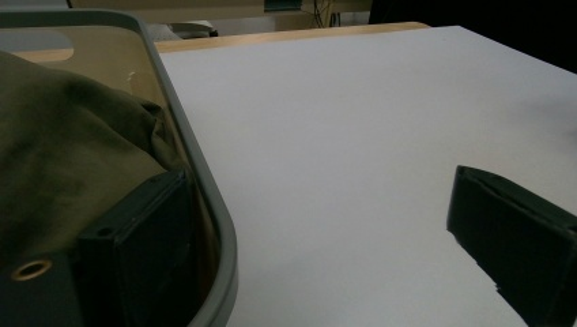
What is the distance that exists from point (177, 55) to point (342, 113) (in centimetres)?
23.7

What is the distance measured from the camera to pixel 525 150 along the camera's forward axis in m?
0.305

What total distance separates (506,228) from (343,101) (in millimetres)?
286

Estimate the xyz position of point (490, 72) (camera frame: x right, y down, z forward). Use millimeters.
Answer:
(313, -141, 455)

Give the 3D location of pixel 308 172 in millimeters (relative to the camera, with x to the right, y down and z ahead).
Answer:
(16, 7, 249)

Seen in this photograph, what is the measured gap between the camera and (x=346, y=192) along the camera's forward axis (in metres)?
0.237

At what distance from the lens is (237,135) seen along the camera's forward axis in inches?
10.96

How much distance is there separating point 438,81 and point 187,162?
0.401 meters

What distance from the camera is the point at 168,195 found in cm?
7.8

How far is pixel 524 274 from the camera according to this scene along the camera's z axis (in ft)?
0.227

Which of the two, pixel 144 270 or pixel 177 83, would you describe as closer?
pixel 144 270

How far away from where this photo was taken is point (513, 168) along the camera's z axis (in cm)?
28.1

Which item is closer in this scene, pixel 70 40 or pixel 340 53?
pixel 70 40

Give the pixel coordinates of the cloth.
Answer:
(61, 136)

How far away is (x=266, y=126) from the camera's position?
0.294 m

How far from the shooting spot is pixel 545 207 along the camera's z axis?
68mm

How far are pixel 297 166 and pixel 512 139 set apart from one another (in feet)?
0.808

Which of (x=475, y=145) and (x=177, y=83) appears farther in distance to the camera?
(x=177, y=83)
